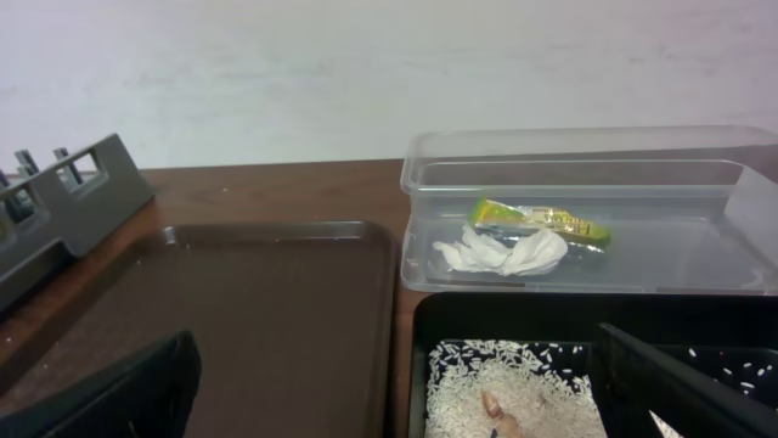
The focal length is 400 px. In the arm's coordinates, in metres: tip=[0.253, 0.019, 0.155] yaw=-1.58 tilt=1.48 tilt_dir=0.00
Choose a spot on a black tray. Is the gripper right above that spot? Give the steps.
Black tray: at (725, 326)
Going straight down, the gripper lands: below the image
Offset right in the image: about 0.224 m
Offset up in the image: about 0.137 m
Image right, in the arm's axes = (cos(yaw), sin(yaw)) = (cos(-1.58), sin(-1.58)) = (-0.009, -1.000)
Image up, in the arm's axes = (-sin(yaw), cos(yaw)) = (1.000, -0.009)
Move = offset right * image right + offset up * image up = 0.224 * (-0.009, -1.000) + 0.137 * (1.000, -0.009) = (0.135, -0.225) m
New position = tip + move = (0.253, 0.019) + (0.135, -0.225) = (0.388, -0.206) m
Length of the move = sqrt(0.135^2 + (-0.225)^2) = 0.262 m
Lined up (within 0.02 m)? 0.262 >= 0.02, so no
